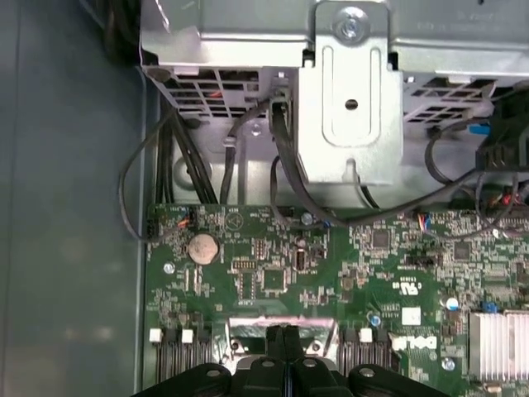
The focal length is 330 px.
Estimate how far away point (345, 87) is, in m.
0.148
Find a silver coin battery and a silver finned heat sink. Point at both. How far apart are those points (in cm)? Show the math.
Silver coin battery: at (202, 246), depth ≈ 22.1 cm
Silver finned heat sink: at (501, 343), depth ≈ 22.0 cm
Offset in the image plane ≈ 21.3 cm
Depth offset = 22.1 − 22.0 = 0.1 cm
Straight-line distance = √(offset in the image plane² + depth offset²) = √(21.3² + 0.1²) = 21.3 cm
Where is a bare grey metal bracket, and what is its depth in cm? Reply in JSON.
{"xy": [350, 107], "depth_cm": 14.9}
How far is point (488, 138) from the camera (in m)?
0.181
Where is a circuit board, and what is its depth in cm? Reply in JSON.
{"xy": [273, 273], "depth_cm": 22.7}
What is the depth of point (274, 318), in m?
0.226
